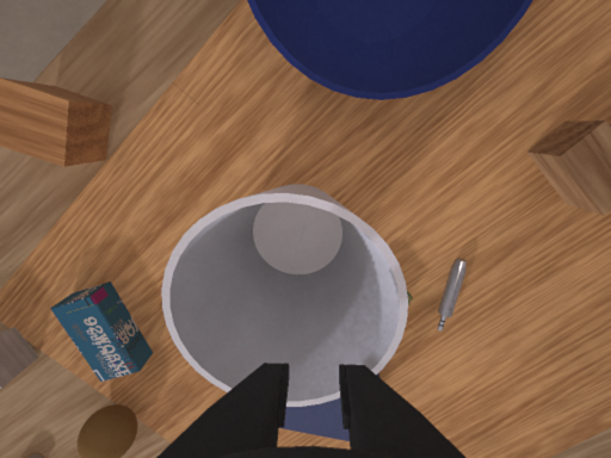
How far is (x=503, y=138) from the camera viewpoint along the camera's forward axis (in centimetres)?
17.8

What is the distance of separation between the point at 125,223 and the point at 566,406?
1.170ft

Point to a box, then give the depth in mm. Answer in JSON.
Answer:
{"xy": [103, 332], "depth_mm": 206}

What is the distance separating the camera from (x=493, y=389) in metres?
0.236

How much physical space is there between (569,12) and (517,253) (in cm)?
13.5

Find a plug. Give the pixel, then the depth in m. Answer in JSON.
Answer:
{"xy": [451, 290], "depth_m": 0.201}

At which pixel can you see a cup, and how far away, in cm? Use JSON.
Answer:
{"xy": [284, 292], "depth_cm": 18.8}

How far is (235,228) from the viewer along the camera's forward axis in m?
0.161

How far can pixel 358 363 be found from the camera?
0.421ft

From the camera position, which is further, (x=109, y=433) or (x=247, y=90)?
(x=109, y=433)

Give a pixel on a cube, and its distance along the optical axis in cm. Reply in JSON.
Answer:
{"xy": [53, 123], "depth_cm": 15.2}

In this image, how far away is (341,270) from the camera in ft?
0.600

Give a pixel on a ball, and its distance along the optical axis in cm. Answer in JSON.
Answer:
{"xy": [107, 433], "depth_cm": 22.3}

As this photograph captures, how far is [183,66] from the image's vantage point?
0.564 feet

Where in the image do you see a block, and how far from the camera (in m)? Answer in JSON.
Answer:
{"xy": [578, 163], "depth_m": 0.156}

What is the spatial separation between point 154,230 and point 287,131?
4.33 inches

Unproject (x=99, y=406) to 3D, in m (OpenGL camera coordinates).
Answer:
(-0.174, -0.150, -0.257)

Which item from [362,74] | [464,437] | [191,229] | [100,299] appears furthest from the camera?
[464,437]

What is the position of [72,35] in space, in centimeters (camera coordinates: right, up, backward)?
(-50.0, 41.6, -65.3)

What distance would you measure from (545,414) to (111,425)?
13.26 inches

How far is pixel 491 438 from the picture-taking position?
253 mm

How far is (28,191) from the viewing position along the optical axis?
0.651 ft

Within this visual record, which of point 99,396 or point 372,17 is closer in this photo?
point 372,17
